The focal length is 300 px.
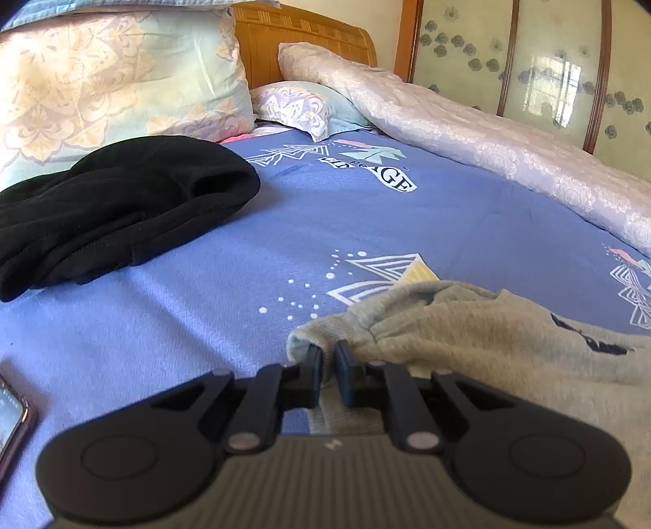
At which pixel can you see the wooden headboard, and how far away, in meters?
(301, 36), 0.842 meters

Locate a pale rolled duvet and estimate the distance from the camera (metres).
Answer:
(488,138), 0.550 metres

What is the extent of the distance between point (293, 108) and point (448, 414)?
653mm

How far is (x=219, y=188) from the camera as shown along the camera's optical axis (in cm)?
25.7

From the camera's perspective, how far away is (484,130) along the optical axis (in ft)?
2.138

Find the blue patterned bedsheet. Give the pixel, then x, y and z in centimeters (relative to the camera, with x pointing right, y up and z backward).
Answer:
(366, 228), at (3.2, 4.7, -27.6)

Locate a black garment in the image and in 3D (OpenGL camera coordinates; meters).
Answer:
(114,208), at (-0.176, 0.058, -0.194)

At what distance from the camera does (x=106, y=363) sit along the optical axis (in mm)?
130

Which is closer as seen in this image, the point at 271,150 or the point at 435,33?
the point at 271,150

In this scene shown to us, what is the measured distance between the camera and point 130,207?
0.680 feet

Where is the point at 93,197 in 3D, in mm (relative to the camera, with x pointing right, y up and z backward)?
(-196, 67, -186)

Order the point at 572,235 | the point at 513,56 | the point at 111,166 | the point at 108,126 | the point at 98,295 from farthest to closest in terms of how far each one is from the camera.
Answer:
1. the point at 513,56
2. the point at 572,235
3. the point at 108,126
4. the point at 111,166
5. the point at 98,295

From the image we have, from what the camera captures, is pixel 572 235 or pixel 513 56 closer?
pixel 572 235

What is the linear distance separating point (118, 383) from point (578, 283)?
0.399 metres

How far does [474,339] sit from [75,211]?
285mm

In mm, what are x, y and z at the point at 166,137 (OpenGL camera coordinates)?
(-184, 158, -275)

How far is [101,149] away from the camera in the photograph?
23.5 cm

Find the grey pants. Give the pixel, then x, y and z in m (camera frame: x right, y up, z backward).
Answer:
[488, 337], at (0.080, -0.030, -0.139)

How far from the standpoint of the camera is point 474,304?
15.4 centimetres

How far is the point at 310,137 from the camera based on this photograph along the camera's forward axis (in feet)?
1.848

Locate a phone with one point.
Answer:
(9,419)

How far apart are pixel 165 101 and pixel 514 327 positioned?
20.68 inches

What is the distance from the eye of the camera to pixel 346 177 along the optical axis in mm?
377
